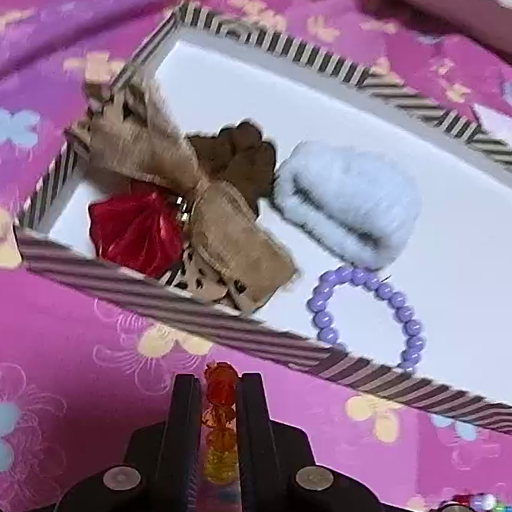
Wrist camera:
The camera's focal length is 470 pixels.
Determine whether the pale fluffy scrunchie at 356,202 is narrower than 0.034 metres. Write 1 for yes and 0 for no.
0
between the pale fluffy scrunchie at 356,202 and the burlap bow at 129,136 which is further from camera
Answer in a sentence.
The pale fluffy scrunchie sits farther back.
